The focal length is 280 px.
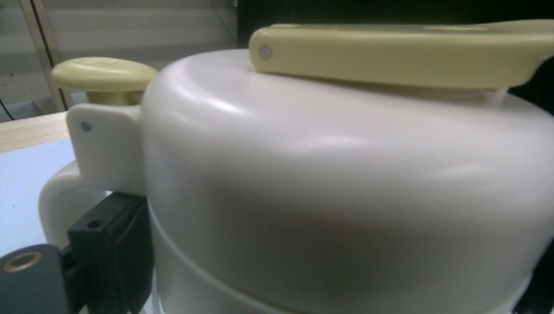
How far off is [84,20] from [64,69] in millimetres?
1370

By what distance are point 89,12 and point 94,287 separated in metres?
1.404

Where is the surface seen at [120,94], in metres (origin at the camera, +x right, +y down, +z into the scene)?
(-0.040, -0.016, 0.072)

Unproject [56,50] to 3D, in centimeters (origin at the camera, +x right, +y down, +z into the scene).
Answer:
(-86.0, -41.7, 109.7)

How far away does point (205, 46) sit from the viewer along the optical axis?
1459 millimetres

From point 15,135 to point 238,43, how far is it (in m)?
1.306

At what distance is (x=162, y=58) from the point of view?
1.378m

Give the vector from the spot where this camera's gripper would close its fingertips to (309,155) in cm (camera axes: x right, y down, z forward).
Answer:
(-0.5, -0.8, -7.0)

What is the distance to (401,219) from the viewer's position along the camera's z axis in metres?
0.042

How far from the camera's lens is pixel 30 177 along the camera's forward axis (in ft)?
0.720

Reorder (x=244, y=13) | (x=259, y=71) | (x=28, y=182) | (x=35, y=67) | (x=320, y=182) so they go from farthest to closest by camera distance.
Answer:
(x=244, y=13)
(x=35, y=67)
(x=28, y=182)
(x=259, y=71)
(x=320, y=182)

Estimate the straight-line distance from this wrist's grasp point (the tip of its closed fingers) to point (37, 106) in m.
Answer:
1.434

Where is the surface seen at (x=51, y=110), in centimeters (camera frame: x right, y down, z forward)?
(-95.4, -19.8, 119.0)

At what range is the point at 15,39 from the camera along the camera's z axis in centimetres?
99.7

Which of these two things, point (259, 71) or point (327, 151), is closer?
point (327, 151)

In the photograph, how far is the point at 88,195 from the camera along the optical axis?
0.278ft

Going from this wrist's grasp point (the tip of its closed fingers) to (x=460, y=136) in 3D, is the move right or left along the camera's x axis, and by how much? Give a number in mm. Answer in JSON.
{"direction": "right", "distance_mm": 20}

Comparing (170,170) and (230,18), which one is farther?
(230,18)

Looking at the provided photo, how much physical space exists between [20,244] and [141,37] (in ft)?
4.378

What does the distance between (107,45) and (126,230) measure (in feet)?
4.696

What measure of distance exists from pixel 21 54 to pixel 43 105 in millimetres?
216

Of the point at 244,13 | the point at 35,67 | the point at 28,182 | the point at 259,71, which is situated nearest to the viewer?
the point at 259,71

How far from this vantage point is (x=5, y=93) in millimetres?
1043

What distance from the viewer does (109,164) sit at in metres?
0.073

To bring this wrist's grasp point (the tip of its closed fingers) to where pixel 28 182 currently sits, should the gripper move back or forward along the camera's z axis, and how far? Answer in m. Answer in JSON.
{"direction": "forward", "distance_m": 0.102}

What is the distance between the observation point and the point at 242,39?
56.59 inches

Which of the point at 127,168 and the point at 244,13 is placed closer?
the point at 127,168
